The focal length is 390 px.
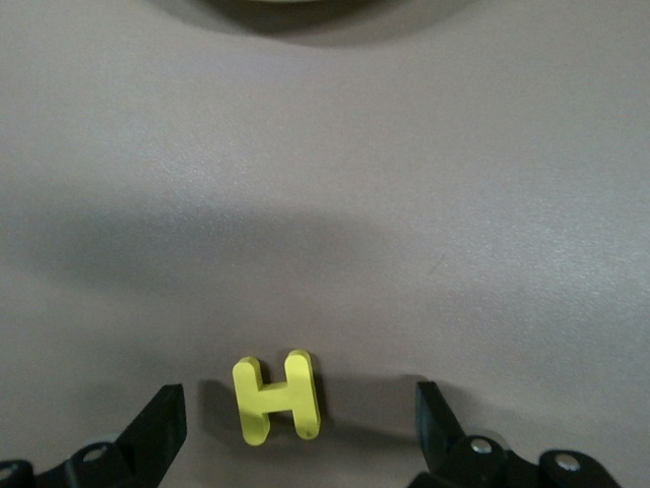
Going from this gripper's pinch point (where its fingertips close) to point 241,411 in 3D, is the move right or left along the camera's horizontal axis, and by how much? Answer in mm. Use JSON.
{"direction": "left", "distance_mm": 22}

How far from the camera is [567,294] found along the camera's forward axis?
0.474 feet

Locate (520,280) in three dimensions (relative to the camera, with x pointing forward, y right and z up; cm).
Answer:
(14.7, 7.2, -1.3)

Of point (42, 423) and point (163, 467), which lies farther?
point (42, 423)

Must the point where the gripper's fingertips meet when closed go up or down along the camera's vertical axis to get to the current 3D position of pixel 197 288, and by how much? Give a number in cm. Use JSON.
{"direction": "up", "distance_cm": 4.2}

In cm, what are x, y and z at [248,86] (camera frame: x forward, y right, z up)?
(15.9, -3.2, 6.5)

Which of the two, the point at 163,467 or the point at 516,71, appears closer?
the point at 163,467

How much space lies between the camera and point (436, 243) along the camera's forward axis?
150 mm

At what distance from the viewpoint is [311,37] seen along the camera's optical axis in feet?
0.52

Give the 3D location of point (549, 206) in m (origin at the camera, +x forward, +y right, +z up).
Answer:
(0.146, 0.083, 0.014)

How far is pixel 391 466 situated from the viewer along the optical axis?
0.495 ft

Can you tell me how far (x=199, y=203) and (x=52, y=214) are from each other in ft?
0.22

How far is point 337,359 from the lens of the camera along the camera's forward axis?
15.4 cm

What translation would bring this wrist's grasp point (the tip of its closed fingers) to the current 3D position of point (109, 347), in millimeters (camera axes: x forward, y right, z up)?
(1, -81, 17)

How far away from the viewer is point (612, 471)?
14.2 centimetres

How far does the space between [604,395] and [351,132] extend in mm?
136

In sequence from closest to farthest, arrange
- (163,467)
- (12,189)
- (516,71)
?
(163,467)
(516,71)
(12,189)

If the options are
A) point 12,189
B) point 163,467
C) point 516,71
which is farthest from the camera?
point 12,189

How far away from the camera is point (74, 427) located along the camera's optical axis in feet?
0.55

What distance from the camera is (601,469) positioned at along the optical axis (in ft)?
0.31

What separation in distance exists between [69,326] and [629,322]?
0.22 m

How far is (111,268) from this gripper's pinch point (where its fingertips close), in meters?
0.10

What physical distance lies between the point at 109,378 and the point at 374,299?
0.12 meters

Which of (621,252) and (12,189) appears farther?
(12,189)

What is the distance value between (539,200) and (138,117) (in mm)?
165

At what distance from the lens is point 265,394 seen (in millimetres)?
148

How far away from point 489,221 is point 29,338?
0.20 metres
